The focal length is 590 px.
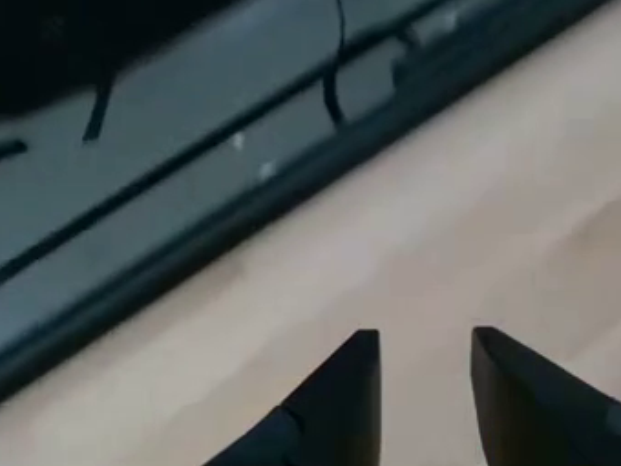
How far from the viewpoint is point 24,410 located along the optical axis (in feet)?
1.080

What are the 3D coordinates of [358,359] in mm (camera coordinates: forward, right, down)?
(90, 8, 19)

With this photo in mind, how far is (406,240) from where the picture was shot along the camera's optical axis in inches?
12.72

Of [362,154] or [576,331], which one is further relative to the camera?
[362,154]

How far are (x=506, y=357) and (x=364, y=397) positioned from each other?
0.026 metres

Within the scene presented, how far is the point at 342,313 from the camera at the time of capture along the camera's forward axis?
0.308 metres

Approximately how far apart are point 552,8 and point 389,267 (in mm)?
211

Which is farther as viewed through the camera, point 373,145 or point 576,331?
point 373,145

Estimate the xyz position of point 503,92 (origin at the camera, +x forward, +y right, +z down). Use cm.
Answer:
(36.7, 12.3, -8.9)

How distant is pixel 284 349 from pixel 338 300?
38 mm

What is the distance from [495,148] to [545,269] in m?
0.087

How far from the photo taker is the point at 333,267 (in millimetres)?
326

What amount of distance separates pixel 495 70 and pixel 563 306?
172mm

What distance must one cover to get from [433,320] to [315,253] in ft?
0.265

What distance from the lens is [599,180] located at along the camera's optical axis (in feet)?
1.016

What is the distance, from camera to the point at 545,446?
69mm

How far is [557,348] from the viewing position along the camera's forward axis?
0.263m

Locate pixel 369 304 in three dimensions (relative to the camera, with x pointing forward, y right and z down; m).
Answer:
(0.306, 0.032, 0.037)

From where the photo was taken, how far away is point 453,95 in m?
0.370

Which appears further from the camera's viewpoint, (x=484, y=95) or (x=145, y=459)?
(x=484, y=95)

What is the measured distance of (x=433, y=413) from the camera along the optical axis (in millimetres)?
264
